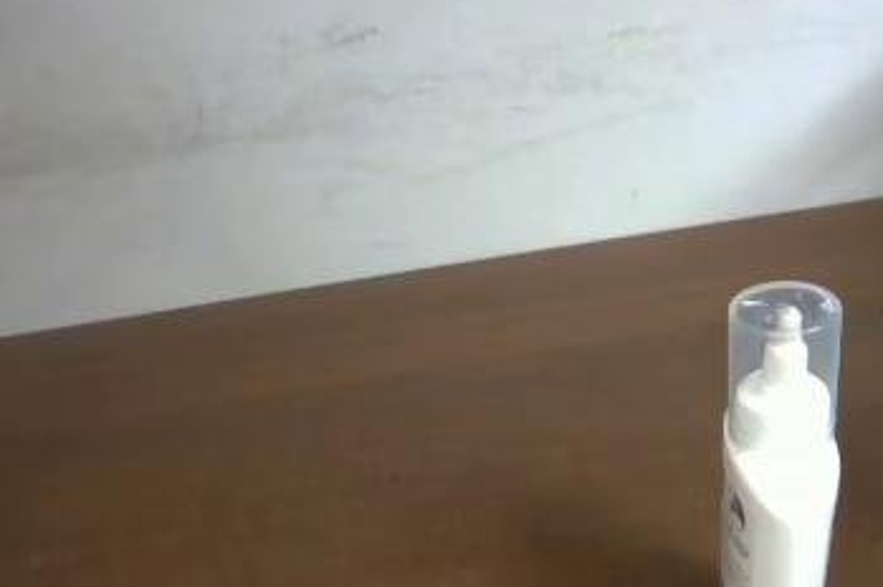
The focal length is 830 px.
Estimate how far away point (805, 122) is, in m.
0.593
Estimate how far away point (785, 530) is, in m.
0.227
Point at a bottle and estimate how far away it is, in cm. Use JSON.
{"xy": [780, 451], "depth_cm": 22.5}
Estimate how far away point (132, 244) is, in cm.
60.3
